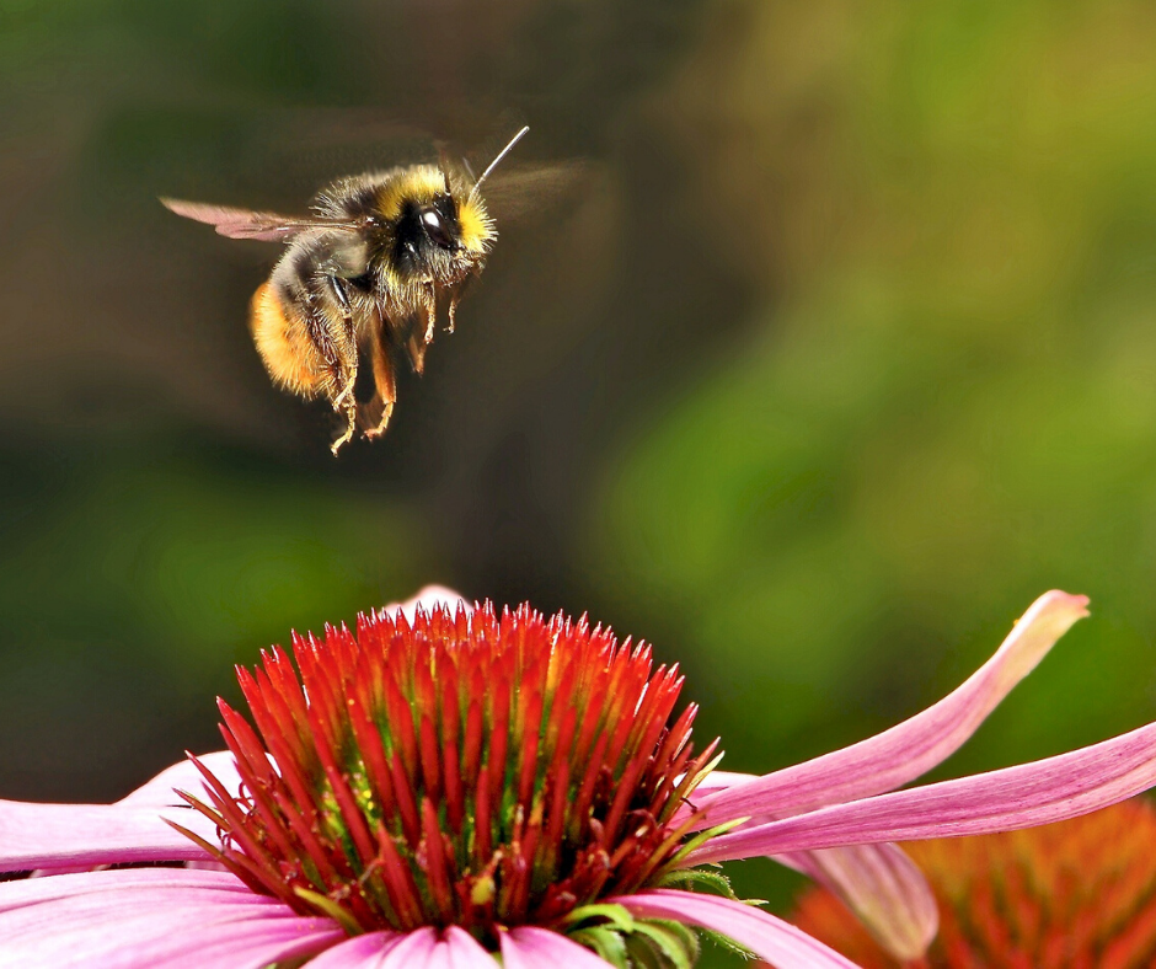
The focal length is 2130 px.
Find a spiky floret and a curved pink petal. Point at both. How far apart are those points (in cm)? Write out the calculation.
Spiky floret: at (455, 774), depth ≈ 10.0 cm
Curved pink petal: at (904, 738), depth ≈ 10.7 cm
Offset across the image ≈ 2.2 cm
Depth offset = 10.7 − 10.0 = 0.7 cm
Total distance = √(offset across the image² + depth offset²) = √(2.2² + 0.7²) = 2.3 cm
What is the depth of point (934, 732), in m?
0.106
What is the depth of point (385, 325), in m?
0.136
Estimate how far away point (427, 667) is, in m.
0.105
